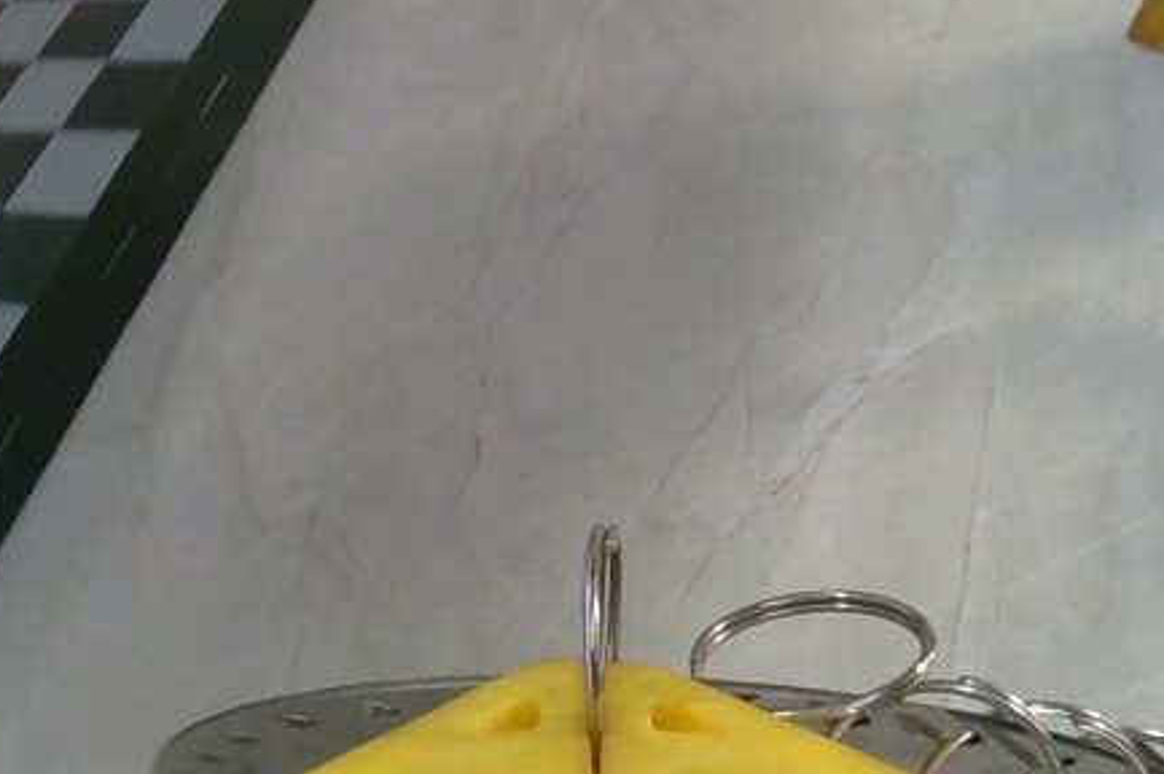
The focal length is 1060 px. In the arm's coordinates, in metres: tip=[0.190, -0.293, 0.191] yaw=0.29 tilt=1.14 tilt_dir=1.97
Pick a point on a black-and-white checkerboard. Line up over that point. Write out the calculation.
Black-and-white checkerboard: pixel (71, 60)
Spot straight below the gripper: below the image
Gap right in the image ≈ -0.244 m
Gap up in the image ≈ 0.321 m
Image right, in the arm's axes = (cos(yaw), sin(yaw)) = (cos(0.29), sin(0.29)) = (0.958, 0.286)
Image up, in the arm's axes = (-sin(yaw), cos(yaw)) = (-0.286, 0.958)
Move = gap right × image right + gap up × image up = -0.244 × (0.958, 0.286) + 0.321 × (-0.286, 0.958) = (-0.326, 0.238) m
Target = tip + move = (0.190, -0.293) + (-0.326, 0.238) = (-0.136, -0.055) m
Distance to move = √((-0.326)² + 0.238²) = 0.404 m
Lined up before the move (within 0.02 m)? 0.404 ≥ 0.02, so no
